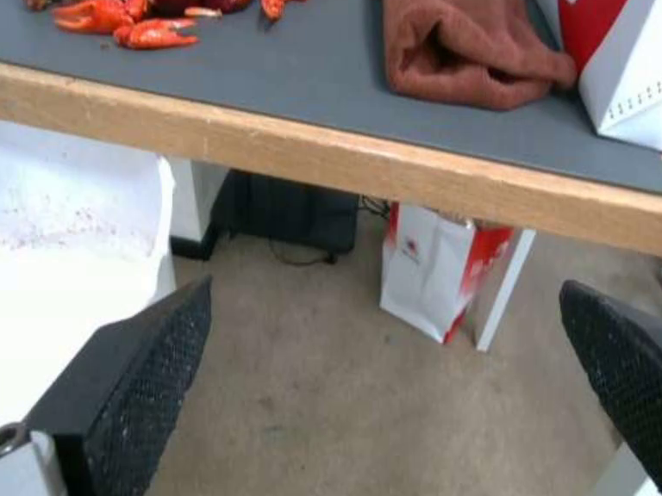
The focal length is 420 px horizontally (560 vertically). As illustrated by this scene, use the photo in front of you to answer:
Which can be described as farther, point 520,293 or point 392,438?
point 520,293

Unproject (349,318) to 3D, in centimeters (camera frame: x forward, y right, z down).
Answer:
(120.2, 5.4, 15.4)

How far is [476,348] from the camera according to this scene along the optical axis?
1161 mm

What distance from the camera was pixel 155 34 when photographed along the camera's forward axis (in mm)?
276

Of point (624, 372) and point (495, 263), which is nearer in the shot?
point (624, 372)

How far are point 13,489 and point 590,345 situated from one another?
123 mm

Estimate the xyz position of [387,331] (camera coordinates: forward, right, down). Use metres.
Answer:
(1.183, 0.160, 0.180)

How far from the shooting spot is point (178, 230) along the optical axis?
125.5 centimetres

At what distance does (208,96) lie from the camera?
0.246 m

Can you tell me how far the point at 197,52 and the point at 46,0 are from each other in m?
0.112

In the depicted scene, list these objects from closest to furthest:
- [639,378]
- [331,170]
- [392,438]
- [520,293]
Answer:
[639,378]
[331,170]
[392,438]
[520,293]

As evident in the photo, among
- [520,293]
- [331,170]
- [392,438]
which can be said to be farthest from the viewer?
[520,293]

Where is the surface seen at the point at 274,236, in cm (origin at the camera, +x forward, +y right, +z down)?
(126.1, -16.6, -2.2)

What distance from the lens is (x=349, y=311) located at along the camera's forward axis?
47.79 inches

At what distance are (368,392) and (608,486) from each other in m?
0.577

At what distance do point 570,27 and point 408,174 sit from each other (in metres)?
0.181

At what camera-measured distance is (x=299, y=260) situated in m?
1.310

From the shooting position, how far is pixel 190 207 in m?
1.206

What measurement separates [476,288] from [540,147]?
0.903 metres

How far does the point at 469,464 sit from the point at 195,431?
2.132 feet

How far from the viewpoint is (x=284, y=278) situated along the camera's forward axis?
1267 millimetres

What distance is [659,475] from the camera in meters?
0.083

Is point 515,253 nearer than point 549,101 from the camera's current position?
No
